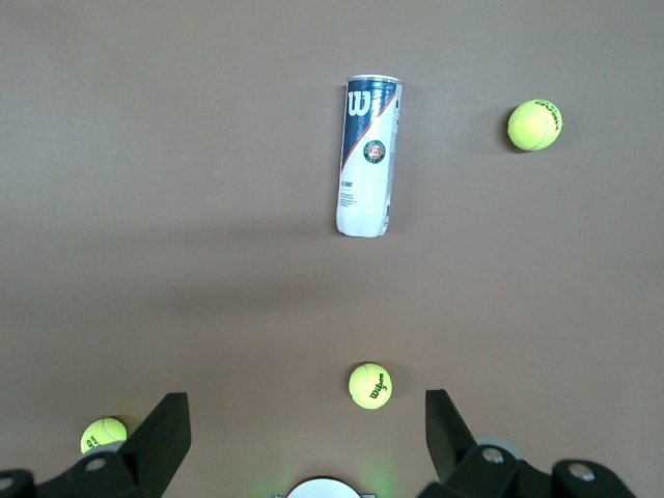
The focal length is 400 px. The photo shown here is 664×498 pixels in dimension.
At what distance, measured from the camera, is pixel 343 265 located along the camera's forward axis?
2.086 feet

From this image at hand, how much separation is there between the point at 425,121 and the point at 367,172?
134 millimetres

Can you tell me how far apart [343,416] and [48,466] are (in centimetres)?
55.8

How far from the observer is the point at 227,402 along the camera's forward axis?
27.40 inches

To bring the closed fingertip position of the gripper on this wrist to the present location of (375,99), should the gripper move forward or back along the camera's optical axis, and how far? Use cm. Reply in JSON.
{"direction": "forward", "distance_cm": 35.0}

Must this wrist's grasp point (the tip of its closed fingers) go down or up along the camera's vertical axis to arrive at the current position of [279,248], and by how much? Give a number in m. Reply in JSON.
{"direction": "up", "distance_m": 0.063}

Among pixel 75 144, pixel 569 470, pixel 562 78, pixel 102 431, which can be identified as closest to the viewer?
pixel 569 470

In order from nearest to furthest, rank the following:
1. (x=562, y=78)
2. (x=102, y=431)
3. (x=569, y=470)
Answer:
(x=569, y=470), (x=562, y=78), (x=102, y=431)

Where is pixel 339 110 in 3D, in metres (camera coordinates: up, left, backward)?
(0.205, -0.008, -0.585)

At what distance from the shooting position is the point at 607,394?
0.671 m

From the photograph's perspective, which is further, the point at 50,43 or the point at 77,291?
the point at 77,291

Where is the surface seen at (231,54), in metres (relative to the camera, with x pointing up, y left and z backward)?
(0.281, 0.147, -0.571)

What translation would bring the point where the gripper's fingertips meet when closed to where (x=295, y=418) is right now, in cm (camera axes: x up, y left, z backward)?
(-23.4, 5.8, -53.5)

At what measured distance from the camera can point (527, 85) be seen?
1.860ft

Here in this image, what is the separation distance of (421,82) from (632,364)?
1.877ft

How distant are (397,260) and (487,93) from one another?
275 millimetres

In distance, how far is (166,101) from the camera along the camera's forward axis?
1.928 ft

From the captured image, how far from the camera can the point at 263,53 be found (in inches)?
22.41

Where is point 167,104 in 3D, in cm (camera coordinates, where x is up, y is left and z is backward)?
(21.6, 24.6, -58.8)

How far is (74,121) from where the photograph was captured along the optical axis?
23.55 inches

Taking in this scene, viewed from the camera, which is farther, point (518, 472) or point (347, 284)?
point (347, 284)

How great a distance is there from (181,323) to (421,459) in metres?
0.483

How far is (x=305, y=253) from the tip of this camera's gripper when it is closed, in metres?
0.475

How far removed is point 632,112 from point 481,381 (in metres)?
0.466

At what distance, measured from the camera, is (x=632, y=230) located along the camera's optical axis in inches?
23.95

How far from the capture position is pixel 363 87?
20.29 inches
